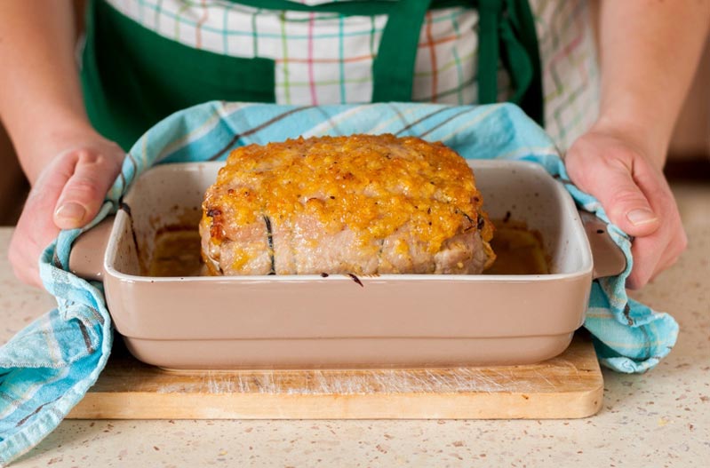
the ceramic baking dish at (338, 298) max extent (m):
0.327
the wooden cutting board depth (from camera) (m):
0.778
